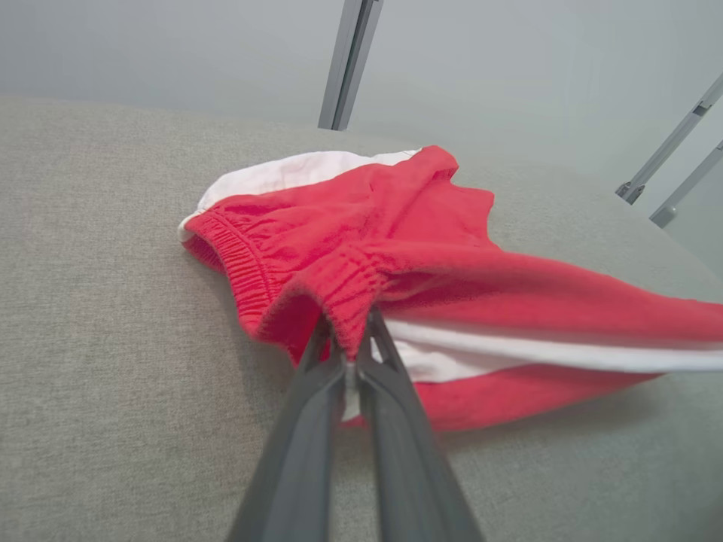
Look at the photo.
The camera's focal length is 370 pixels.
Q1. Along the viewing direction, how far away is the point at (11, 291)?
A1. About 18.1 cm from the camera.

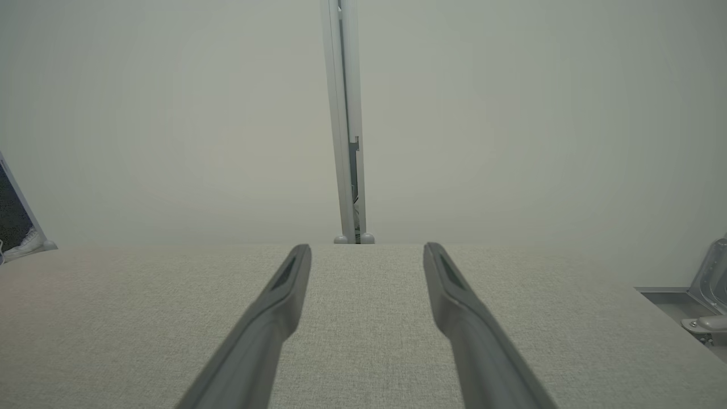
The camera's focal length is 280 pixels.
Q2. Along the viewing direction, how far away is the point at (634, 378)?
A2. About 22.4 cm from the camera.

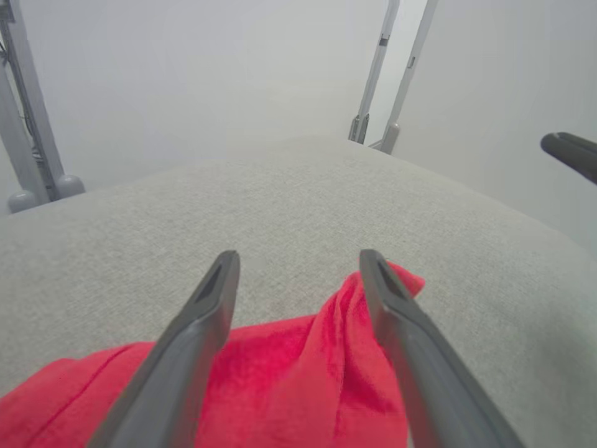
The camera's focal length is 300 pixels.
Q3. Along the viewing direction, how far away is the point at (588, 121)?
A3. About 68.8 cm from the camera.

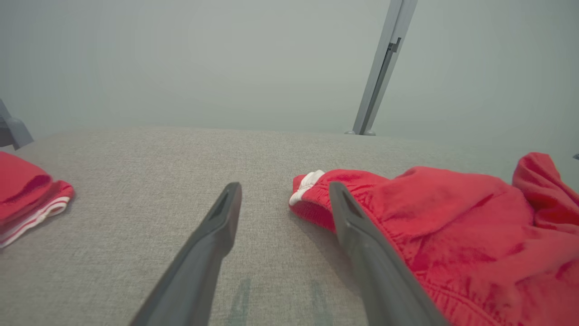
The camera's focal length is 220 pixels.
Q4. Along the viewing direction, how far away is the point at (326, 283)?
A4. About 15.6 cm from the camera.

